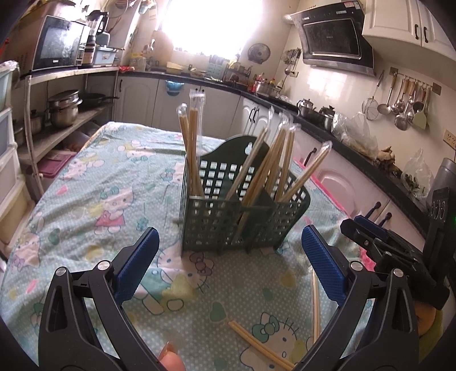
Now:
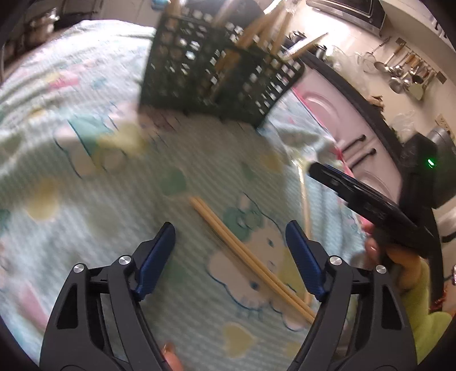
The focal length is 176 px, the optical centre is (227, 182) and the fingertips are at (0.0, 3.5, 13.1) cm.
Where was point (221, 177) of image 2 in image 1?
[248, 304]
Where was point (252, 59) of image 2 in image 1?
[264, 212]
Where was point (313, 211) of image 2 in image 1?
[323, 307]
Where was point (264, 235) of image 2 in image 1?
[279, 336]
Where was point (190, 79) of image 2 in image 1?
[218, 233]
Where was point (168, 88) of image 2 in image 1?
[202, 240]
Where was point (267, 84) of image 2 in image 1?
[279, 220]
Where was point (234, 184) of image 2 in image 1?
[258, 307]
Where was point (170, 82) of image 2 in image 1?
[203, 237]
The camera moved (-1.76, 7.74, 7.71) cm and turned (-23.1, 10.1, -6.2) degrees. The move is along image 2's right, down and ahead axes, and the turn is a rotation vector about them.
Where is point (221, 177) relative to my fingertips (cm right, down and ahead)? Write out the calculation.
Match in image 1: (248, 304)
Lens distortion: too large to triangulate
Estimated depth ≈ 16.2 cm
Right of the camera = (x − centre x) × depth / focal length = (221 − 227) × 16.2 / 176 = -0.6 cm
Down from the camera = (y − centre y) × depth / focal length = (177 − 182) × 16.2 / 176 = -0.5 cm
Offset = (right, down, depth) − fingertips = (-0.6, -0.5, 16.2) − (0.0, 3.5, 13.1) = (-0.6, -4.0, 3.1) cm
Would the fingertips close on that exact spot? no
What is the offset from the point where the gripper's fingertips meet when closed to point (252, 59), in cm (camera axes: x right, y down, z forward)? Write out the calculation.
Match in image 1: (264, 212)
Lens distortion: too large to triangulate
Estimated depth ≈ 15.0 cm
Right of the camera ≈ 2.6 cm
Down from the camera ≈ -12.7 cm
Offset = (right, down, depth) − fingertips = (2.6, -12.7, 15.0) − (0.0, 3.5, 13.1) = (2.6, -16.2, 1.9) cm
Would the fingertips close on that exact spot? no
